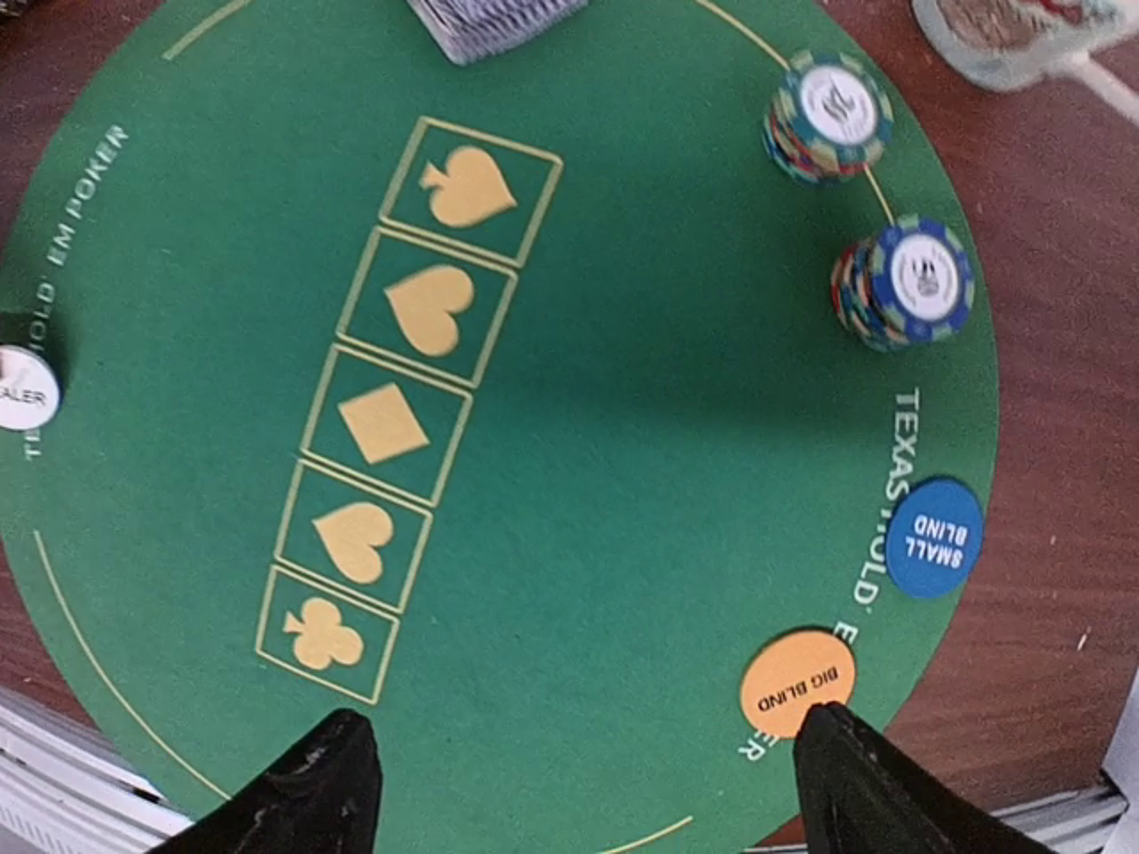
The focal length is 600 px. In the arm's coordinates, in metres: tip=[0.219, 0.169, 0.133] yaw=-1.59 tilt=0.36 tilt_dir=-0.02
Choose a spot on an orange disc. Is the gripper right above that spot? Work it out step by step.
Orange disc: at (805, 668)
Where the gripper would land: (585, 559)
Error right in the picture ≈ 0.085 m
Error up in the picture ≈ -0.049 m
Picture right, in the arm's axes = (cos(yaw), sin(yaw)) = (cos(-1.59), sin(-1.59)) = (-0.019, -1.000)
Picture up, in the arm's axes = (-sin(yaw), cos(yaw)) = (1.000, -0.019)
Move = error right * picture right + error up * picture up = 0.085 * (-0.019, -1.000) + (-0.049) * (1.000, -0.019) = (-0.051, -0.084) m
New position = tip + move = (0.219, 0.169) + (-0.051, -0.084) = (0.168, 0.085) m
Length of the move = sqrt((-0.051)^2 + (-0.084)^2) = 0.098 m
Lined up (within 0.02 m)? 0.098 >= 0.02, so no
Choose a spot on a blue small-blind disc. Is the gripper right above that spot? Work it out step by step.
Blue small-blind disc: at (935, 532)
Where the gripper would land: (585, 559)
Error right in the picture ≈ 0.139 m
Error up in the picture ≈ 0.002 m
Picture right, in the arm's axes = (cos(yaw), sin(yaw)) = (cos(-1.59), sin(-1.59)) = (-0.019, -1.000)
Picture up, in the arm's axes = (-sin(yaw), cos(yaw)) = (1.000, -0.019)
Move = error right * picture right + error up * picture up = 0.139 * (-0.019, -1.000) + 0.002 * (1.000, -0.019) = (-0.001, -0.139) m
New position = tip + move = (0.219, 0.169) + (-0.001, -0.139) = (0.218, 0.030) m
Length of the move = sqrt((-0.001)^2 + (-0.139)^2) = 0.139 m
Lined up (within 0.02 m)? 0.139 >= 0.02, so no
